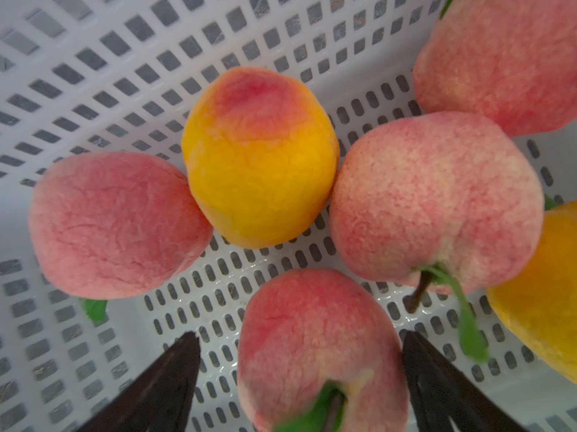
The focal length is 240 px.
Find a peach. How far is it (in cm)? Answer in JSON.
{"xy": [317, 335], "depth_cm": 8.3}
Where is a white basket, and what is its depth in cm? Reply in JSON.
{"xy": [39, 368], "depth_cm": 11.8}
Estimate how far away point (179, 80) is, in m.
0.107
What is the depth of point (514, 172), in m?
0.073
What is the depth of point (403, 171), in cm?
7.7
